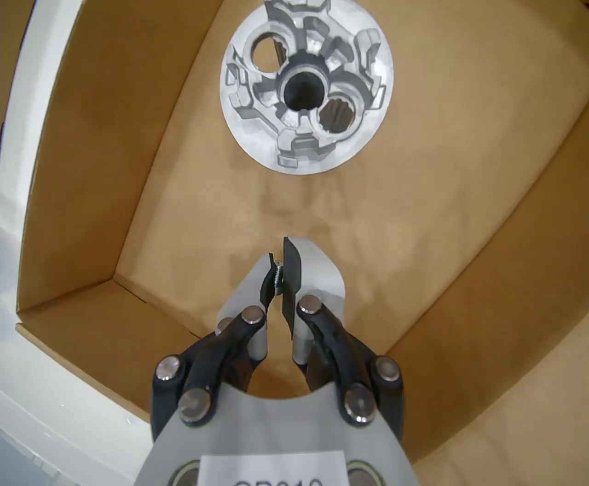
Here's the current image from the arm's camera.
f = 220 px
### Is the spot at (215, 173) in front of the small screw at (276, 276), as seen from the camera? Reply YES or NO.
NO

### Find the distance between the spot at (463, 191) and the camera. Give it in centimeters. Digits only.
12

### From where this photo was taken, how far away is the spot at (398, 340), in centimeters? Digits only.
15

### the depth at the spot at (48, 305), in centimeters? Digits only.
12

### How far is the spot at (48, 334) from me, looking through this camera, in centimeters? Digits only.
11

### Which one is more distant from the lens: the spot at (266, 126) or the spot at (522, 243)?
spot at (522, 243)

